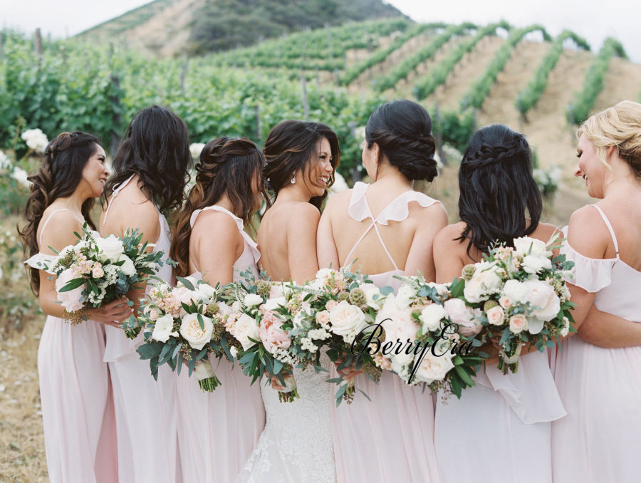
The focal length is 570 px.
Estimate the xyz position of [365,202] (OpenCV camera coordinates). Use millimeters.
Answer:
(233, -200, 2932)

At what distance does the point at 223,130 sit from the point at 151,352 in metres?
6.53

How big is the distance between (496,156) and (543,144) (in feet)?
92.9

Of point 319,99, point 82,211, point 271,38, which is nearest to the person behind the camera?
point 82,211

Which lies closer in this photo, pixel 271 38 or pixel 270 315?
pixel 270 315

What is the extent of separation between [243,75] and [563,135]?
19.2 m

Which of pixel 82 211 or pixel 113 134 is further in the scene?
pixel 113 134

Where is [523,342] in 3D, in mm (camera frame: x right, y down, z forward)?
(871, 433, 2445)

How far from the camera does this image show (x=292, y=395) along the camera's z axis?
2.87 m

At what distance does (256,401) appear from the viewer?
10.7 feet

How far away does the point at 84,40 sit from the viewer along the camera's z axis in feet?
166

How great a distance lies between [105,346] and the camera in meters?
3.58

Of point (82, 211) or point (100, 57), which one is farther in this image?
point (100, 57)

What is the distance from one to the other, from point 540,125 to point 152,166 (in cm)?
3121

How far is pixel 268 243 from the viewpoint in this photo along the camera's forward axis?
324cm

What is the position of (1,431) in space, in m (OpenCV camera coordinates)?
(-3.06, 1.82, 5.46)

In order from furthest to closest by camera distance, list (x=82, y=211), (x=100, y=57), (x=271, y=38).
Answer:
(x=271, y=38)
(x=100, y=57)
(x=82, y=211)

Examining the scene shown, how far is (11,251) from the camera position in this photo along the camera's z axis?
7.30 meters

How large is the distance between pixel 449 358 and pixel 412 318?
0.75 ft

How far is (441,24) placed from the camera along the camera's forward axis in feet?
154

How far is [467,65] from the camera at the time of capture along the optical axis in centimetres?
3812

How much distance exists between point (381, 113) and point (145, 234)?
1.51 metres

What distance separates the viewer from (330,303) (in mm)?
2477
